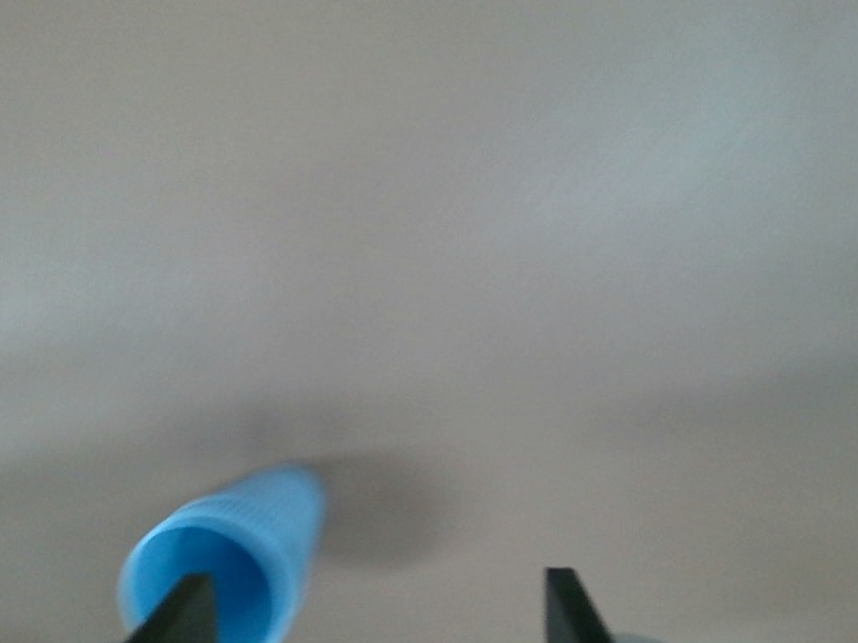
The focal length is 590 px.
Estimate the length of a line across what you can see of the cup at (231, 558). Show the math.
Physical size ≈ 7.4 cm
Endpoints: (167, 518), (300, 601)
Size in the image = √((300 − 167)² + (601 − 518)²) = 157 px
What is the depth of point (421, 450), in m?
0.395
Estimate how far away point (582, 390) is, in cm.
38.3
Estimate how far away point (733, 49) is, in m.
0.350
